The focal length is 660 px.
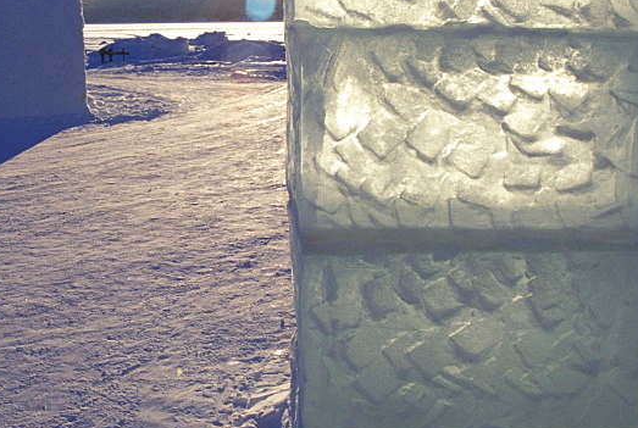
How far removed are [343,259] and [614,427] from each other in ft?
2.47

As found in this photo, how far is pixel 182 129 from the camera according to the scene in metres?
7.33

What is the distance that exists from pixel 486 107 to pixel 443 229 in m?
0.27

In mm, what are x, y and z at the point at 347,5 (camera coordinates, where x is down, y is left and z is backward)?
(-423, -55, -1326)

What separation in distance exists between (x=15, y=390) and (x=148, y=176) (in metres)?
3.19

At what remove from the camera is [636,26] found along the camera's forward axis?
144cm

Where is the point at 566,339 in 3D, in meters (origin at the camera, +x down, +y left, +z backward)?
(0.27, -0.54, -1.57)

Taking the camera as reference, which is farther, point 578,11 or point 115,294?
point 115,294

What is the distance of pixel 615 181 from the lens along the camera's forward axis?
1.51 metres

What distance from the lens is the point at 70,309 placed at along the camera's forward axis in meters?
2.92

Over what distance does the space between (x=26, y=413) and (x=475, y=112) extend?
1.75 metres

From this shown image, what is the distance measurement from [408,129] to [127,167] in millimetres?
4604

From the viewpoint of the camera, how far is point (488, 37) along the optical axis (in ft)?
4.57

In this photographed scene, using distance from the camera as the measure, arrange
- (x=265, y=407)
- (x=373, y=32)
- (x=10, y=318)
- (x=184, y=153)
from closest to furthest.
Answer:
(x=373, y=32) < (x=265, y=407) < (x=10, y=318) < (x=184, y=153)

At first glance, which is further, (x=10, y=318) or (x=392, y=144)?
(x=10, y=318)

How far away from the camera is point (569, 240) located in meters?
1.53

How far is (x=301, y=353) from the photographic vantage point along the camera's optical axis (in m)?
1.48

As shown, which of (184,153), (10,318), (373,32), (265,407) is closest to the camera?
(373,32)

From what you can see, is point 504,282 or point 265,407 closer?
point 504,282

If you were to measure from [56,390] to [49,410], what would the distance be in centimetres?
12

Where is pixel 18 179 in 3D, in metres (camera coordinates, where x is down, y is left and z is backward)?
(-0.28, 2.53, -5.24)

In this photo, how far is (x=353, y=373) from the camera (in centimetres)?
151

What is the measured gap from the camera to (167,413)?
2.18 meters
